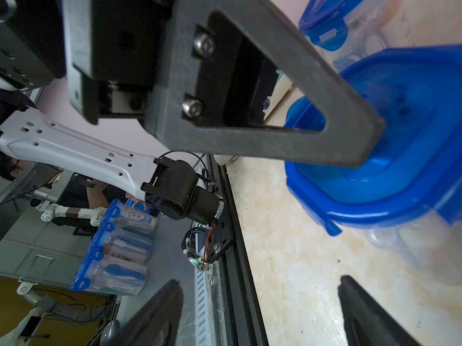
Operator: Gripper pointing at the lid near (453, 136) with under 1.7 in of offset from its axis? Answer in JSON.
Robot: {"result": false}
